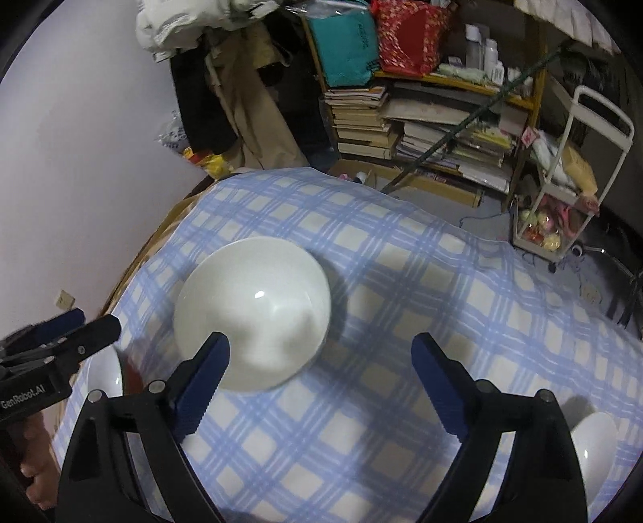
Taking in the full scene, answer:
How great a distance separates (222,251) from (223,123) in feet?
2.576

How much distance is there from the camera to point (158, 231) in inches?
17.51

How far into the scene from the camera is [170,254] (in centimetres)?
32.6

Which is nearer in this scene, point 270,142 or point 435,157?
point 435,157

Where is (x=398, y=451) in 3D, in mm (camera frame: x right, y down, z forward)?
(61, 146, 150)

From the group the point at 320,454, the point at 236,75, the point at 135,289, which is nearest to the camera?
the point at 320,454

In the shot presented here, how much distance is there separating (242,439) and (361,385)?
11.9cm

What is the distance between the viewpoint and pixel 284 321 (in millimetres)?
221

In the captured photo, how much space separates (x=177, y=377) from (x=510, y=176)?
930 millimetres

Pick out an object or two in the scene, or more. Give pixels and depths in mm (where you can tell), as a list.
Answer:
- small white bowl [595, 447]
- wide bowl [253, 314]: 230 mm

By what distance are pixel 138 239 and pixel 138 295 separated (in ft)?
2.793

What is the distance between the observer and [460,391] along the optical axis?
6.3cm

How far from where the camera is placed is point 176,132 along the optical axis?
2.461ft

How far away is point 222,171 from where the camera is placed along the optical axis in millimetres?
924

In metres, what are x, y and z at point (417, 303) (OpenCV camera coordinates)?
(0.087, 0.033, 0.212)

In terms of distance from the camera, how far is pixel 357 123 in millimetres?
730

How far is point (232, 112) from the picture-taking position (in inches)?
28.92

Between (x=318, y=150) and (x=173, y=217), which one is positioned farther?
(x=318, y=150)
